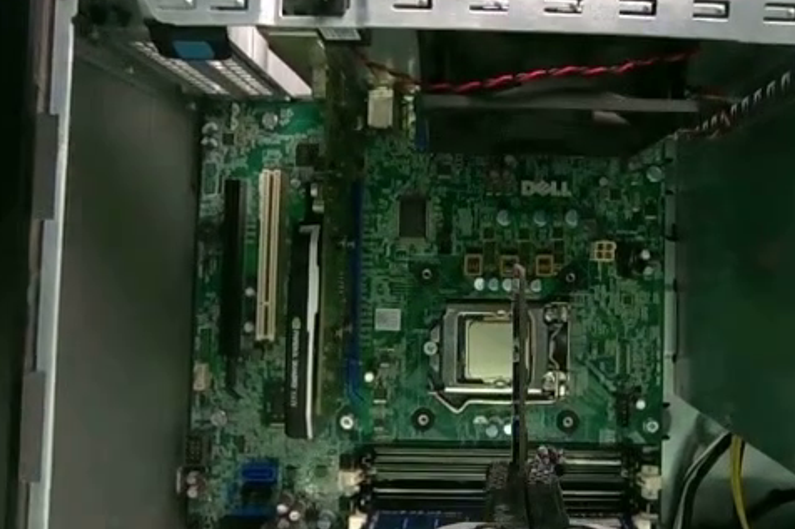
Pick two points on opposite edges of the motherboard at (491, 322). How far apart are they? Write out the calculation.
True span: about 24.2 cm
Opposite edges: (196, 322), (660, 322)
Span in the image = 660 - 196 = 464 px
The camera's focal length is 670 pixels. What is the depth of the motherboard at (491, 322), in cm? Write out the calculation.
Distance = focal length * true span / span in the image = 670 * 24.2 / 464 = 34.9 cm
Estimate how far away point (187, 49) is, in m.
0.22
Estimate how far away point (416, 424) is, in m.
0.34
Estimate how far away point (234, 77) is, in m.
0.30
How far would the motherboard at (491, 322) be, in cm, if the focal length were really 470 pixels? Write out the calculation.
Distance = focal length * true span / span in the image = 470 * 24.2 / 464 = 24.5 cm
